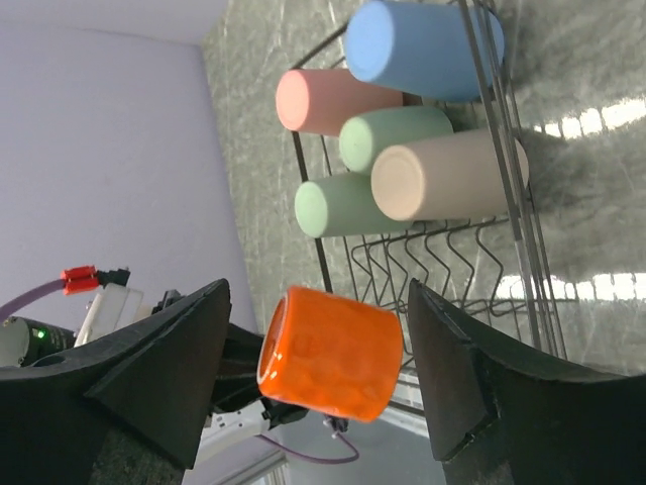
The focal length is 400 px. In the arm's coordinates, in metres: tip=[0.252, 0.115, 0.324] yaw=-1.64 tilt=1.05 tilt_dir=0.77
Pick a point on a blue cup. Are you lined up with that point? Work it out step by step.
Blue cup: pixel (409, 47)
Going straight down, the gripper lands at: (624, 204)
Gap right in the picture ≈ -0.115 m
Gap up in the picture ≈ 0.121 m
Picture right, in the arm's axes = (cos(yaw), sin(yaw)) = (cos(-1.64), sin(-1.64)) = (-0.069, -0.998)
Picture up, in the arm's axes = (-sin(yaw), cos(yaw)) = (0.998, -0.069)
Move = gap right × picture right + gap up × picture up = -0.115 × (-0.069, -0.998) + 0.121 × (0.998, -0.069) = (0.129, 0.106) m
New position = tip + move = (0.252, 0.115) + (0.129, 0.106) = (0.381, 0.221) m
Distance to move = √(0.129² + 0.106²) = 0.167 m
Lined up (within 0.02 m)? 0.167 ≥ 0.02, so no
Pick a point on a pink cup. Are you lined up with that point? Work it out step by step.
Pink cup: pixel (317, 100)
Going straight down, the gripper lands at: (624, 204)
Gap right in the picture ≈ -0.225 m
Gap up in the picture ≈ 0.090 m
Picture right, in the arm's axes = (cos(yaw), sin(yaw)) = (cos(-1.64), sin(-1.64)) = (-0.069, -0.998)
Picture up, in the arm's axes = (-sin(yaw), cos(yaw)) = (0.998, -0.069)
Move = gap right × picture right + gap up × picture up = -0.225 × (-0.069, -0.998) + 0.090 × (0.998, -0.069) = (0.105, 0.218) m
New position = tip + move = (0.252, 0.115) + (0.105, 0.218) = (0.357, 0.333) m
Distance to move = √(0.105² + 0.218²) = 0.242 m
Lined up (within 0.02 m)? 0.242 ≥ 0.02, so no
